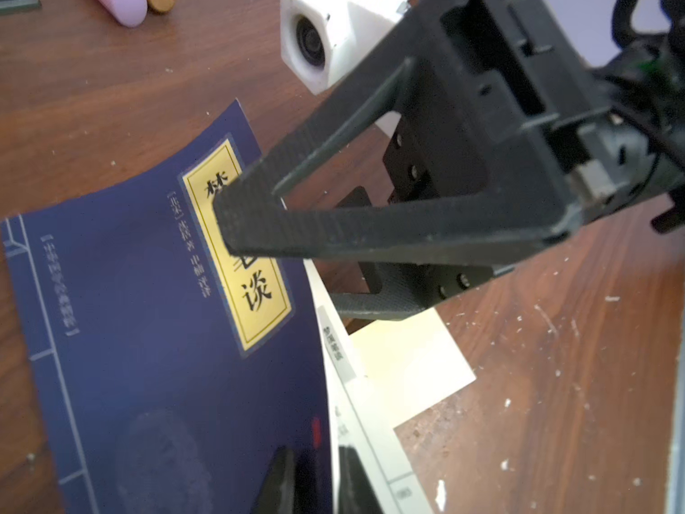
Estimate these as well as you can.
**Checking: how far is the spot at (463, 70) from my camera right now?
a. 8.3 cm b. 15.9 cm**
a. 8.3 cm

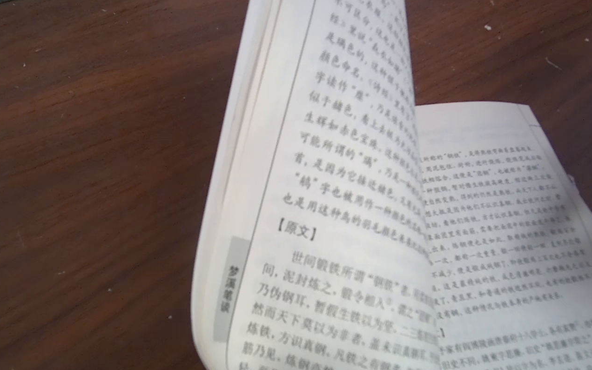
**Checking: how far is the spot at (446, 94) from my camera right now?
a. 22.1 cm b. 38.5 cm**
a. 22.1 cm

